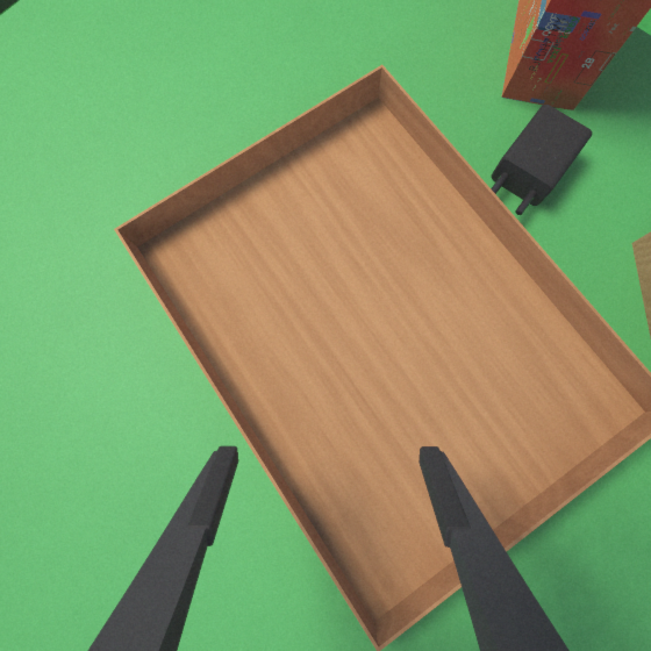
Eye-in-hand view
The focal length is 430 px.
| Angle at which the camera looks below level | 77° |
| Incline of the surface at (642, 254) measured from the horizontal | 90° |
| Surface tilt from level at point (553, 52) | 90° |
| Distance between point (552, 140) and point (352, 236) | 12.5 cm |
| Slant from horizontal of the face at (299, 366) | 0° |
